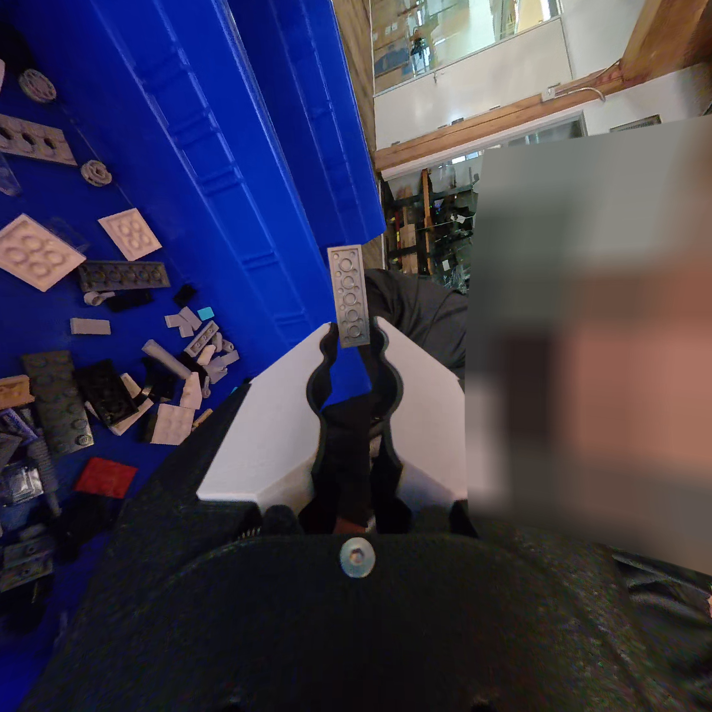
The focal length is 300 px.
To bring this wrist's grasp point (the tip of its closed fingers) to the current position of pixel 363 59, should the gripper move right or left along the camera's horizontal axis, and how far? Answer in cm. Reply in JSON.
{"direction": "right", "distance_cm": 10.7}

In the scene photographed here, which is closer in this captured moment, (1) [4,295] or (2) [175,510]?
(2) [175,510]

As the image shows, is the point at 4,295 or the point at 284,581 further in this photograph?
the point at 4,295

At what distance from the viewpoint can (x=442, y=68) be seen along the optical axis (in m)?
4.089

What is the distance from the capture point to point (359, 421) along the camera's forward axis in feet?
0.975

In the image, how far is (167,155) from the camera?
161 millimetres

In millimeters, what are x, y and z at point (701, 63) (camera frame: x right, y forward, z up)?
(3462, 2997, 2937)

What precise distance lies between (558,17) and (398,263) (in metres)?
3.373

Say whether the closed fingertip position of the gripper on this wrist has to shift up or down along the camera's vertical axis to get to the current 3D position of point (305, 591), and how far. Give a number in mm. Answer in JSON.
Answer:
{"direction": "down", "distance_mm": 53}

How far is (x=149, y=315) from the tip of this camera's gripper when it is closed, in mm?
133

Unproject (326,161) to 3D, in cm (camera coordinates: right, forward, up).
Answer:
(-3.4, 33.9, 22.1)

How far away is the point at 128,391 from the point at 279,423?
0.127m

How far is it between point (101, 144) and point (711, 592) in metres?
0.581

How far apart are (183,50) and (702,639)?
1.782 feet

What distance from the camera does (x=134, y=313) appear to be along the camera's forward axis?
0.177 metres

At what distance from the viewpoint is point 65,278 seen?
148mm

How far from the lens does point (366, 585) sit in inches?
1.85

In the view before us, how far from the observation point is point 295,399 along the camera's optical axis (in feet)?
0.292

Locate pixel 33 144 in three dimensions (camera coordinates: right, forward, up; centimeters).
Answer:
(-15.2, 14.1, 10.0)

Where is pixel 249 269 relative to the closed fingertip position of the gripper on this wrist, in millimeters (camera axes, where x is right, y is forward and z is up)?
(-71, 46, 42)

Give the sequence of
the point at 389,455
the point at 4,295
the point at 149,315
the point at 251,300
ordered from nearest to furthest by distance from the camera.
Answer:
1. the point at 389,455
2. the point at 4,295
3. the point at 149,315
4. the point at 251,300

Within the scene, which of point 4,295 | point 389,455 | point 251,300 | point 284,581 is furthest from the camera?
point 251,300

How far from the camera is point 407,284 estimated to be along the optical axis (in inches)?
15.03

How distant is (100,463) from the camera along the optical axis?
0.495ft

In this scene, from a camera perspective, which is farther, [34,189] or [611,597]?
[34,189]

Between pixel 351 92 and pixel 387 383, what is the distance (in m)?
0.338

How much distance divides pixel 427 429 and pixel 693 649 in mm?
385
